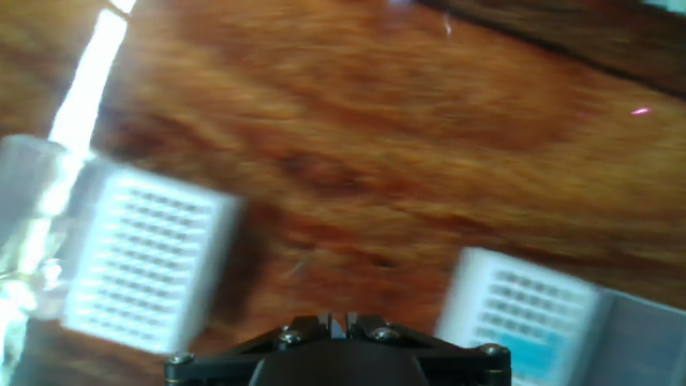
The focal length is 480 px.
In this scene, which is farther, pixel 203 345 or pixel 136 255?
pixel 203 345

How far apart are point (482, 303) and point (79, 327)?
0.950ft

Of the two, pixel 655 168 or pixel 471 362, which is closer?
pixel 471 362

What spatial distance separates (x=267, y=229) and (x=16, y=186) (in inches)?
8.33

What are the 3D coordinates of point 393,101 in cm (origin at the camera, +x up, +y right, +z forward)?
(7.3, 4.0, 40.3)

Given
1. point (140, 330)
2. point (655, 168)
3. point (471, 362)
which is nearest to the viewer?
point (471, 362)

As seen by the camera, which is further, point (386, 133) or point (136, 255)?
point (386, 133)

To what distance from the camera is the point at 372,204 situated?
40.4 centimetres

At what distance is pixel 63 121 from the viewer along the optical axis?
0.404 m

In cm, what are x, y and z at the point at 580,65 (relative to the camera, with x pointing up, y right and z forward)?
(10.1, 19.3, 40.1)

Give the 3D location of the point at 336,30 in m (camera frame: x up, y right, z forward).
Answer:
(0.131, -0.008, 0.402)

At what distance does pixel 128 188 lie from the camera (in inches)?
13.68

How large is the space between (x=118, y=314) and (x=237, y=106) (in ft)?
0.599

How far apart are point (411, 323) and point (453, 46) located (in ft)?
0.763

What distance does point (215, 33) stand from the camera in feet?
1.322

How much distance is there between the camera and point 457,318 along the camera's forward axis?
0.380 metres

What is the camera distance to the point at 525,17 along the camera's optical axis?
401 millimetres

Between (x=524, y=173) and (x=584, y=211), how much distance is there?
0.193 ft

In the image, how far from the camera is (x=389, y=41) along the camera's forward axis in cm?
40.2

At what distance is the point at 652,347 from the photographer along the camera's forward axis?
37.2 centimetres

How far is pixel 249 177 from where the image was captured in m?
0.404

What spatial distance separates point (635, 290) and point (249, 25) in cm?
38.8

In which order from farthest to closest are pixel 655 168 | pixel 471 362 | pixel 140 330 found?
1. pixel 655 168
2. pixel 140 330
3. pixel 471 362
